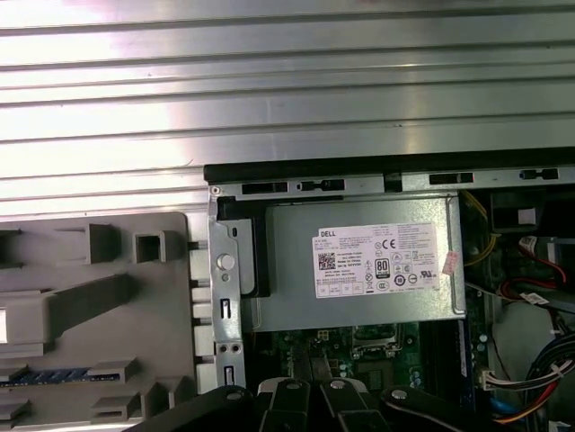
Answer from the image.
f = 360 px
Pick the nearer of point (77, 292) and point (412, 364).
point (77, 292)

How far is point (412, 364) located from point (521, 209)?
20.2 centimeters

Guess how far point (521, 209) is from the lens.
22.7 centimeters

